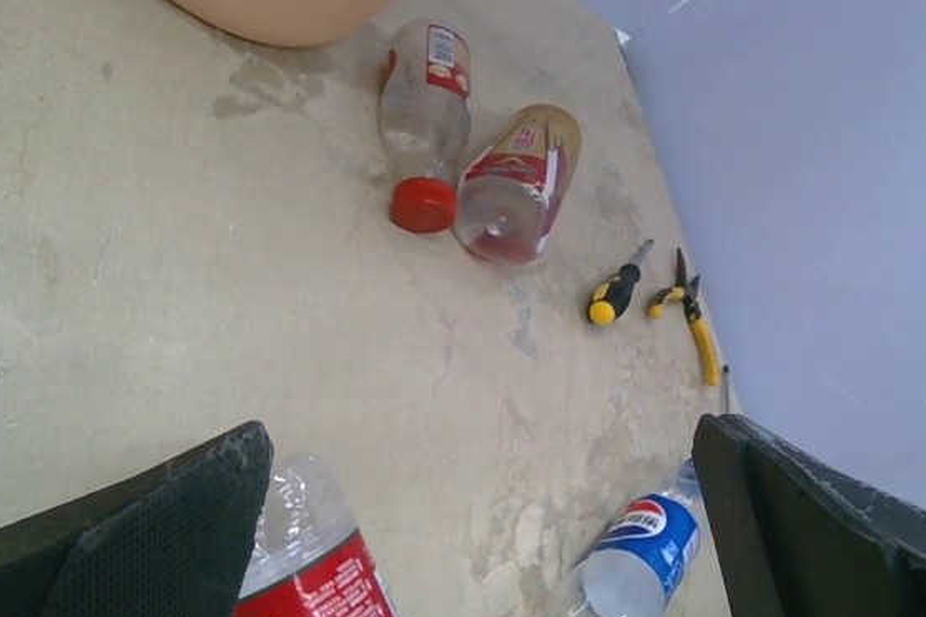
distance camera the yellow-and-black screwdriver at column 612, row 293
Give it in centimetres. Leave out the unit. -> 60
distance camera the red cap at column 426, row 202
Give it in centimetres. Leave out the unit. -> 44
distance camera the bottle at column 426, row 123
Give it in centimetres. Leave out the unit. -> 46
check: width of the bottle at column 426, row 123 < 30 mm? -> No.
